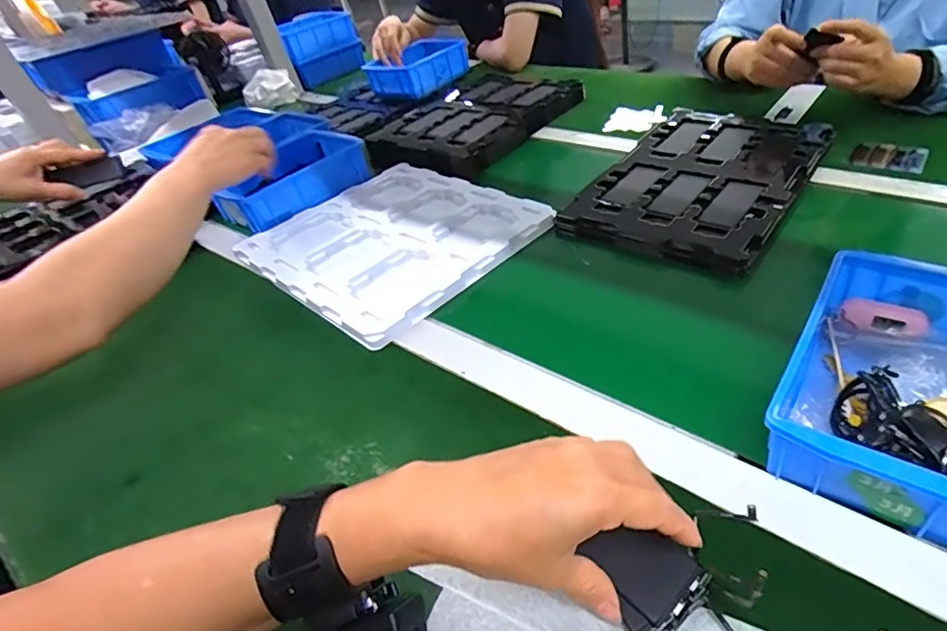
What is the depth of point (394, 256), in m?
0.640
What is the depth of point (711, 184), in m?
0.644
